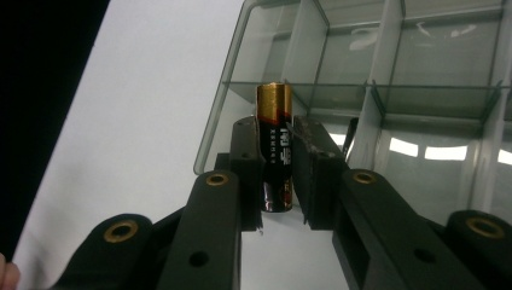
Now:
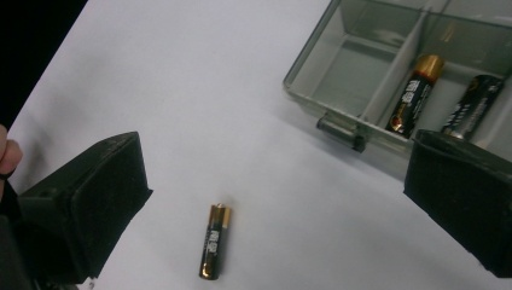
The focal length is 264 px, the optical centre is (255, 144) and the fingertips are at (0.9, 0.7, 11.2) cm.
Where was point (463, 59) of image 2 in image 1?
[341, 106]
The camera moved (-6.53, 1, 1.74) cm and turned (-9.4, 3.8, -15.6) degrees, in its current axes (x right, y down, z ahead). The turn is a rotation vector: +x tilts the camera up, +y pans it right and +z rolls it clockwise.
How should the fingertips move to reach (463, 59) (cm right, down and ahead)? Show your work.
In image 1: (341, 106)
Lens distortion: small
Corrected for the turn = (341, 106) rotated by (9.4, -3.8, 15.6) degrees = (337, 85)
Parallax in x = 337 - 463 = -126 px
Pixels from centre = 337 - 255 = 82 px
Depth = (focal length * move right - pixels from centre * move ahead) / parallax = (264 * (-6.53) - 82 * 1.74) / (-126) = (-1723.92 - 142.68) / (-126) = -1866.6 / (-126) = 14.8 cm
Right of the camera = (x - centre x) * depth / focal length = (463 - 255) * 14.8 / 264 = 11.7 cm
Down from the camera = (y - centre y) * depth / focal length = (59 - 144) * 14.8 / 264 = -4.8 cm
From the fingertips = (right, down, depth) - fingertips = (11.7, -4.8, 14.8) - (0.9, 0.7, 11.2) = (10.8, -5.5, 3.6) cm
Would closing now pinch that exact spot? no
